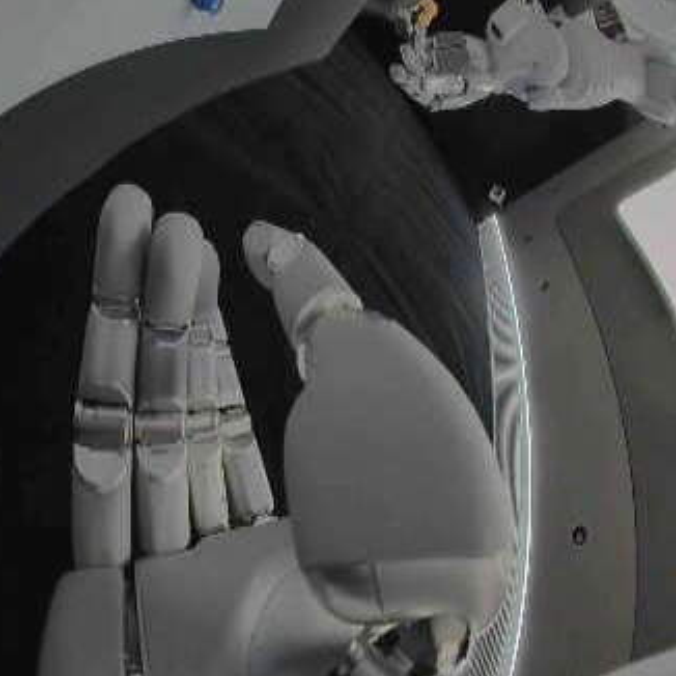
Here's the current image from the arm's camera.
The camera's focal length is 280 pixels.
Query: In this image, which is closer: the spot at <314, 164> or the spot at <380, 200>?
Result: Between the spot at <380, 200> and the spot at <314, 164>, the nearer to the camera turns out to be the spot at <314, 164>.
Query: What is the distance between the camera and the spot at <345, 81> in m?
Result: The camera's distance to the spot at <345, 81> comes out to 1.44 meters.
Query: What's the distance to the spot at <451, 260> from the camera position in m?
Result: The spot at <451, 260> has a depth from the camera of 1.81 meters.
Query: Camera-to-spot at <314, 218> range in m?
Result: The camera sees the spot at <314, 218> at a depth of 0.93 meters.
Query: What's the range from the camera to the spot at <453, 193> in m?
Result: The spot at <453, 193> has a depth from the camera of 2.33 meters.
